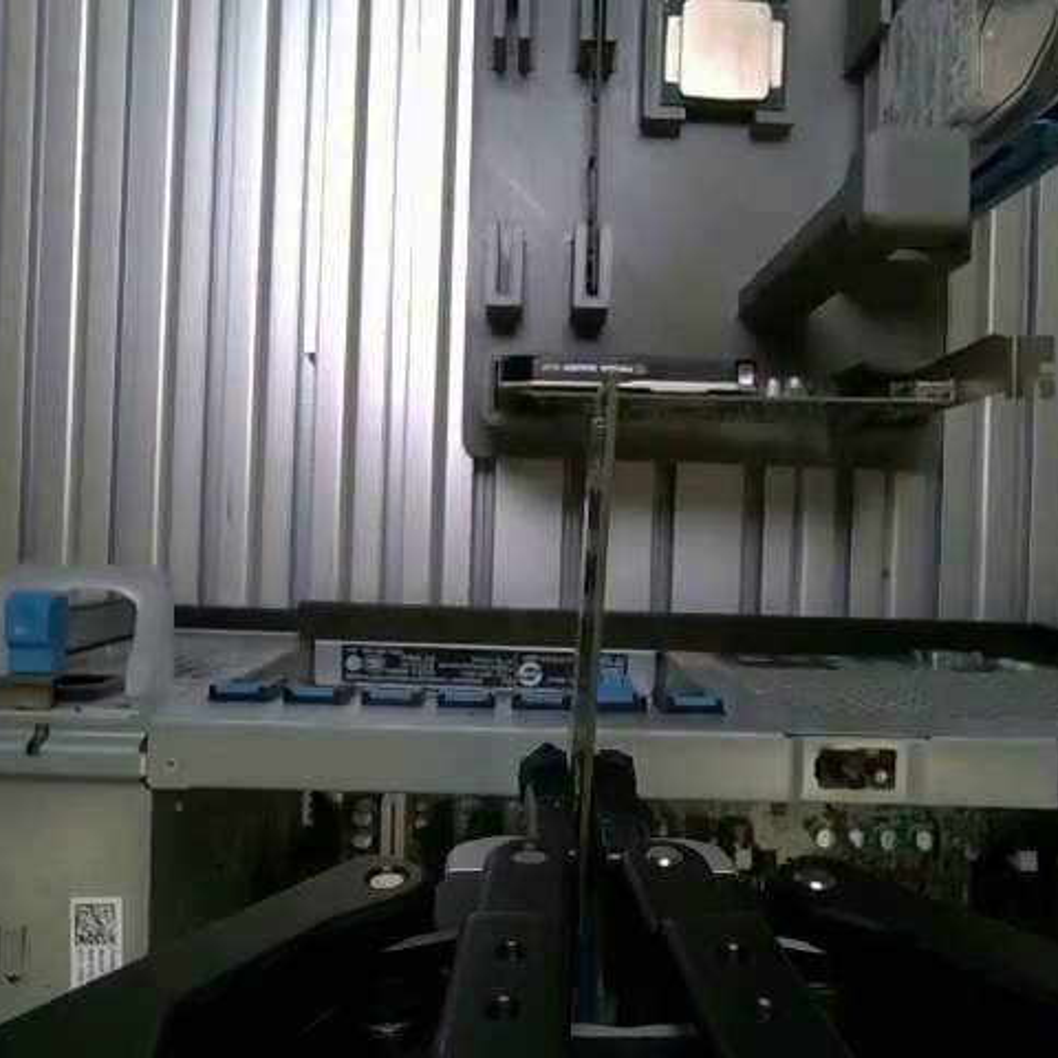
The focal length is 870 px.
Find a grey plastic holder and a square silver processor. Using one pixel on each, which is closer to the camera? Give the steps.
Grey plastic holder: at (144, 585), depth ~ 24.6 cm
Square silver processor: at (732, 49), depth ~ 35.7 cm
Comparison: 24.6 < 35.7
Closer to the camera: grey plastic holder
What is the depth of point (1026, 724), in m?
0.229
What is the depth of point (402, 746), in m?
0.210
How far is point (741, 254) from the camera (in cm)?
37.0
